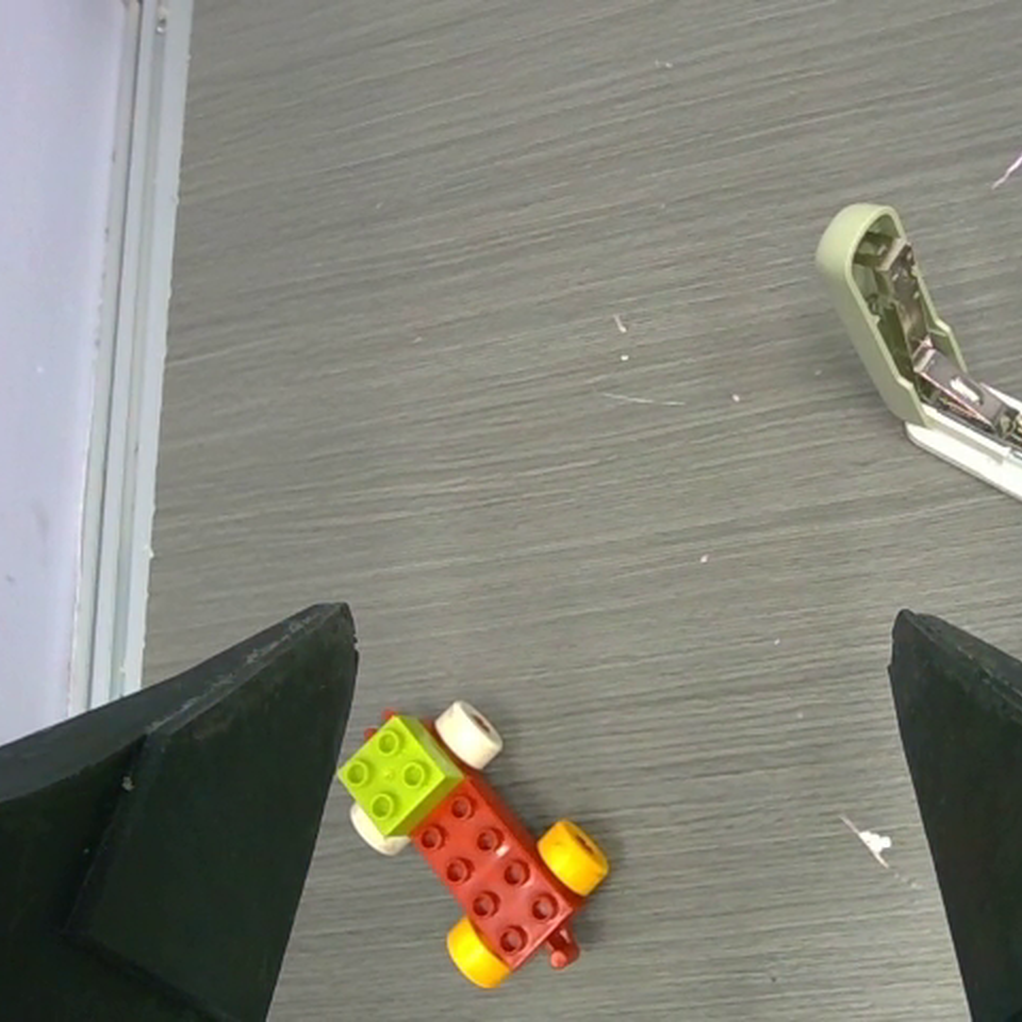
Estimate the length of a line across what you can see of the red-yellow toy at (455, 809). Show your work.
Actual size ≈ 11.2 cm
Edges: (386, 714), (569, 963)
Size in the image = √((569 − 386)² + (963 − 714)²) = 309 px
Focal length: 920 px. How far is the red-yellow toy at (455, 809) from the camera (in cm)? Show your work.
Distance from the camera = focal length × actual size / size in the image = 920 × 11.2 / 309 = 33.3 cm
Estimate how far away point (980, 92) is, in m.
0.415
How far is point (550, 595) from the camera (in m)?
0.394
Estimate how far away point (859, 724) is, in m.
0.352
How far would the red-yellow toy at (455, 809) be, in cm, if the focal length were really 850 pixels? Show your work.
Distance from the camera = focal length × actual size / size in the image = 850 × 11.2 / 309 = 30.8 cm
